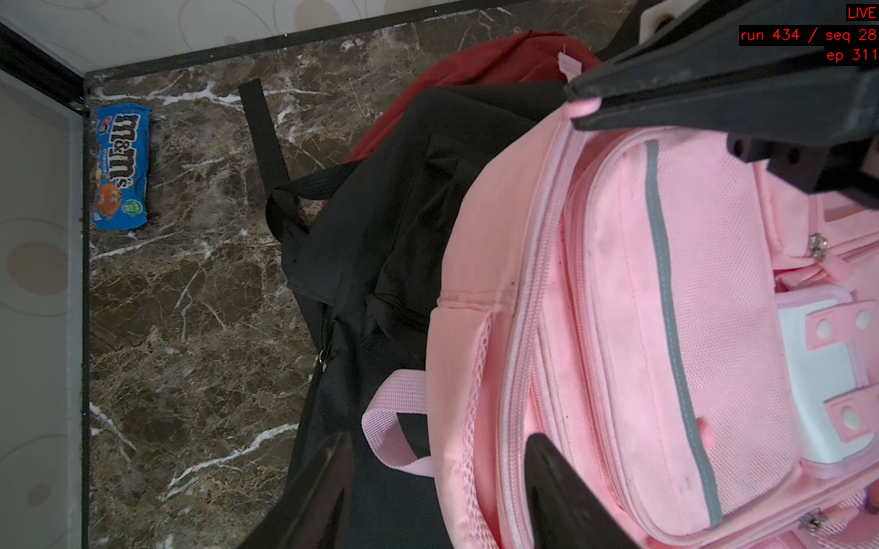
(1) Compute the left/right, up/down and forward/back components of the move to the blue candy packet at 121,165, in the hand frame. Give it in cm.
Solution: left by 33.7; up by 3.6; forward by 27.9
